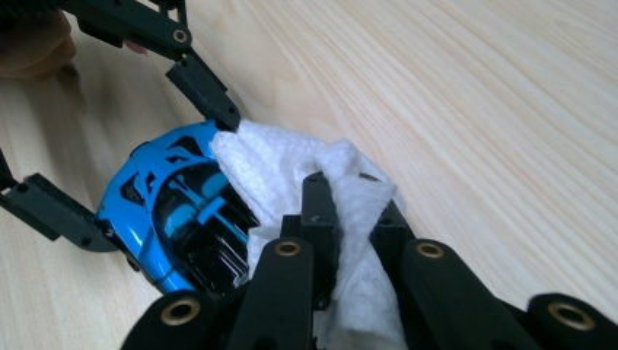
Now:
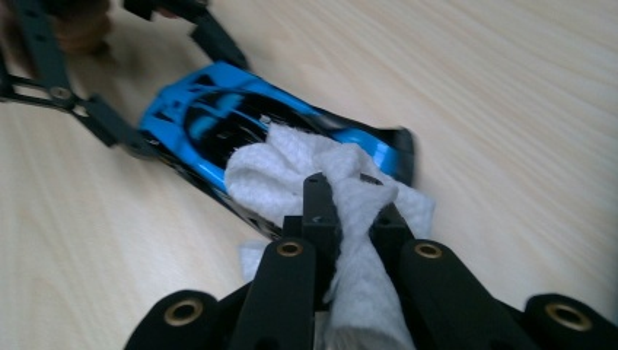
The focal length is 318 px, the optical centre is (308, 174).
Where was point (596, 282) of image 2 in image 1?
out of view
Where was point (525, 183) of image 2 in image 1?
hidden
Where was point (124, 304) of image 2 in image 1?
out of view
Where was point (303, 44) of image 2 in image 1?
[314, 89]
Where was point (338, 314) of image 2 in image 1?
moved
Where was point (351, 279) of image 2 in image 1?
moved
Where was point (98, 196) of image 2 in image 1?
[48, 284]
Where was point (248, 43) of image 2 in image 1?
[247, 81]
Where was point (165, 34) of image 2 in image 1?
[149, 60]
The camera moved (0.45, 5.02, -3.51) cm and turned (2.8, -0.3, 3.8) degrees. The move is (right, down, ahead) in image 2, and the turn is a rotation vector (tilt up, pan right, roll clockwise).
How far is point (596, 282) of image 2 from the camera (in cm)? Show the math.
Same point in image 1: out of view, so can't triangulate
Estimated depth ≈ 13.1 cm
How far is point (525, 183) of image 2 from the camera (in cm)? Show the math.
Same point in image 1: hidden, so can't triangulate
Estimated depth ≈ 15.6 cm
